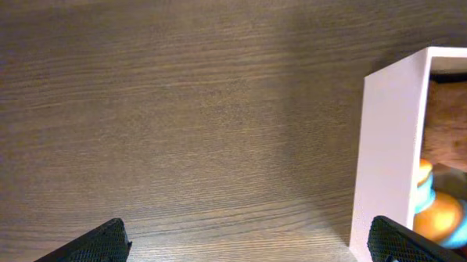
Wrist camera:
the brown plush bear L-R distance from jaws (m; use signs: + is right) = +0.160
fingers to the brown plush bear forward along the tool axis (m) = 0.101
